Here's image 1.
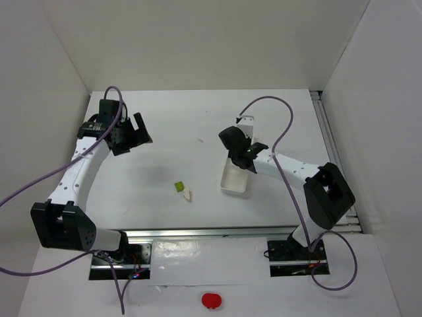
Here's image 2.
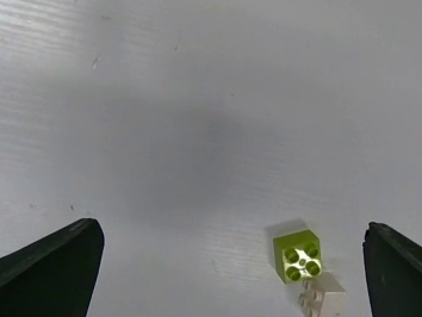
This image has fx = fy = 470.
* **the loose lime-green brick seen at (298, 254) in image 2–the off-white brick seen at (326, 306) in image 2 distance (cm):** 5
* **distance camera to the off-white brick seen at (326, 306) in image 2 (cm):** 35
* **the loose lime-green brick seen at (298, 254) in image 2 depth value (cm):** 35
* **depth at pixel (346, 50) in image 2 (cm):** 33
